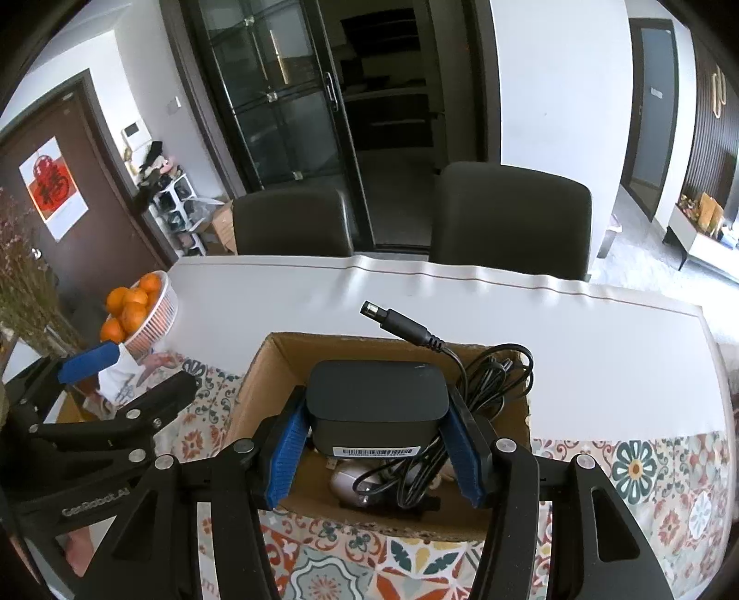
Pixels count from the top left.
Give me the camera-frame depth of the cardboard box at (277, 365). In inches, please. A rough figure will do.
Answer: About 11 in from the camera.
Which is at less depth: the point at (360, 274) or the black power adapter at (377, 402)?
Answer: The black power adapter at (377, 402) is closer.
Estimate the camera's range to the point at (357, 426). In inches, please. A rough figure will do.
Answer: It's roughly 4 in from the lens.
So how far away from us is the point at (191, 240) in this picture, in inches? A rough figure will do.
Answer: It's about 66 in away.
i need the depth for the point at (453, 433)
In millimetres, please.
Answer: About 90 mm from the camera.
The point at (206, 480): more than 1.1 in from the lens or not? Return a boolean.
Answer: true
